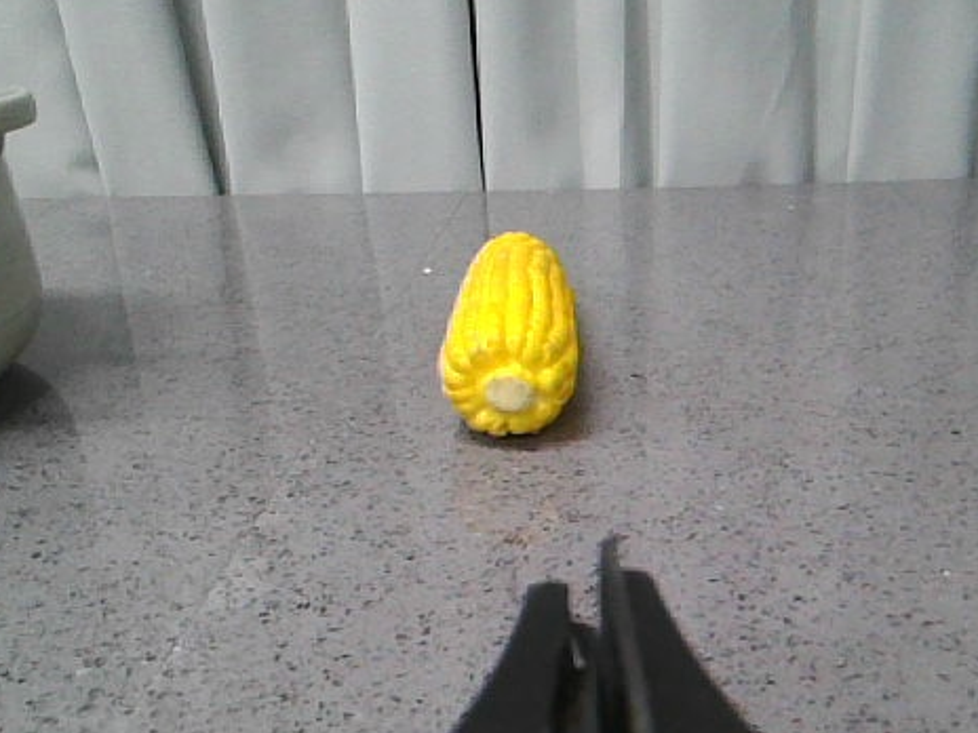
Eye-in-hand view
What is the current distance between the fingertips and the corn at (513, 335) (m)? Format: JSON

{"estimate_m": 0.26}

